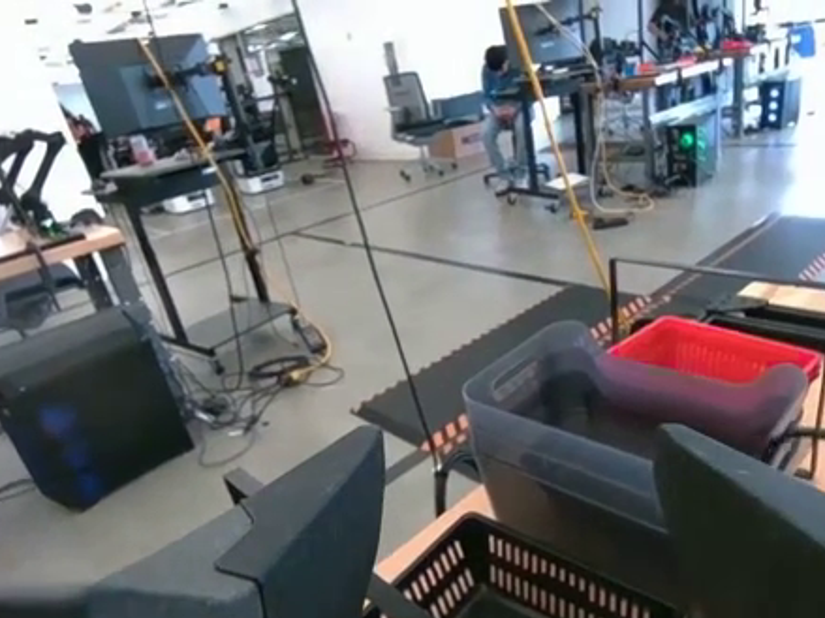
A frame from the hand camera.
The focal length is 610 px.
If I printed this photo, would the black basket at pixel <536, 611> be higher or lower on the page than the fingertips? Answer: lower
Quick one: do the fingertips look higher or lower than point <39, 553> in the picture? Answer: higher
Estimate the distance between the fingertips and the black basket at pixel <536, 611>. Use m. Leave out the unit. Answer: 0.361
